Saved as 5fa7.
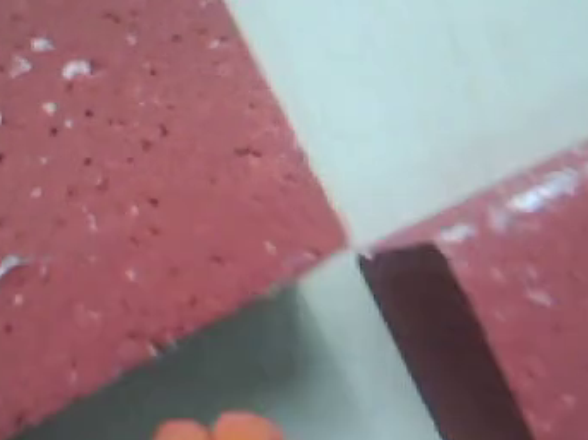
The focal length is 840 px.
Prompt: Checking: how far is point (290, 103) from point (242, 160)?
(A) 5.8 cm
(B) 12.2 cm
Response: A

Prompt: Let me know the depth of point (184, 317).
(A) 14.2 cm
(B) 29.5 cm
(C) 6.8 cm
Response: A

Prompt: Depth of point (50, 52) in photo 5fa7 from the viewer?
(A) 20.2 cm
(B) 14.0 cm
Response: B

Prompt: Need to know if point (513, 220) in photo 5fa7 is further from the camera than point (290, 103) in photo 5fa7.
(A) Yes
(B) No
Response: B

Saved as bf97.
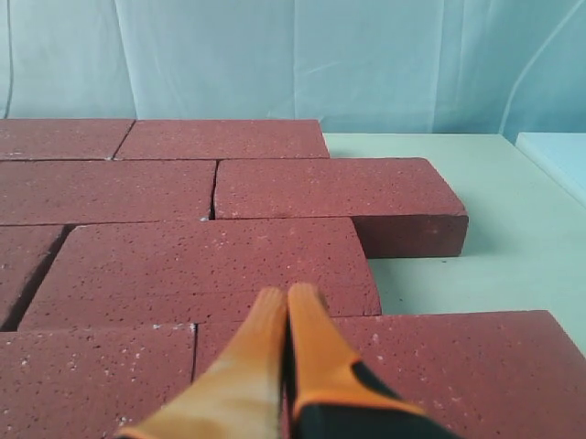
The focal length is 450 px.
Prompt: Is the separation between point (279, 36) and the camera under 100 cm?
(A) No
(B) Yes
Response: B

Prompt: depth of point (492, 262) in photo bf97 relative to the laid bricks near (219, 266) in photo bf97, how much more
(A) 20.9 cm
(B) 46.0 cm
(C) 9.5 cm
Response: C

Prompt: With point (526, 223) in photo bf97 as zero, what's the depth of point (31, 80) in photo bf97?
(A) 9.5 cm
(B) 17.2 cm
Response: B

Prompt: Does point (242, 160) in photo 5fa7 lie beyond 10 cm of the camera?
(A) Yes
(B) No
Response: A

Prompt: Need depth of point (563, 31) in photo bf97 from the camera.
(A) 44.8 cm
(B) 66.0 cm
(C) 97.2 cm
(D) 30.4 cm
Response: B

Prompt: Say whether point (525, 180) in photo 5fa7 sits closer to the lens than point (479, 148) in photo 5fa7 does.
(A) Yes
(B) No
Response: A

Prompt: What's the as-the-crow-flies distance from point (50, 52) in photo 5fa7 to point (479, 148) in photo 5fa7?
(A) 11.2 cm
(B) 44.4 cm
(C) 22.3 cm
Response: A

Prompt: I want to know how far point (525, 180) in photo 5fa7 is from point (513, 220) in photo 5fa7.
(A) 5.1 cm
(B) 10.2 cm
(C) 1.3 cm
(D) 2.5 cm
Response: D

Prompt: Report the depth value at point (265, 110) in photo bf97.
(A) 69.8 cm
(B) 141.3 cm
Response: A

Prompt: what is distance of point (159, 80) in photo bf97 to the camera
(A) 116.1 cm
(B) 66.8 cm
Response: B

